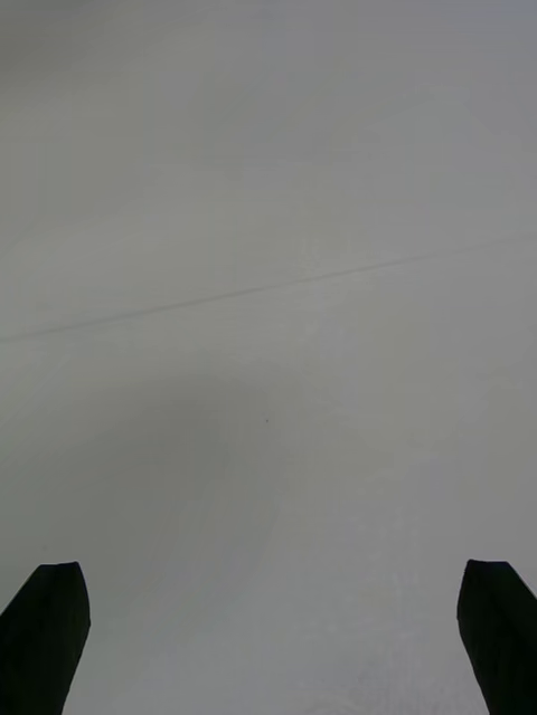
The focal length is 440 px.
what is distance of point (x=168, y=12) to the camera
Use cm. 49.8
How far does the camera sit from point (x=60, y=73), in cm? 48.1
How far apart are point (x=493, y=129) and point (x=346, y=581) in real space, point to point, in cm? 42.6
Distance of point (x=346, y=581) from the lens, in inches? 12.2
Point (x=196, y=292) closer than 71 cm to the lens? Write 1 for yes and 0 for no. 1
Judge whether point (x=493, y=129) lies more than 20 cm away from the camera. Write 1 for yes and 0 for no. 1
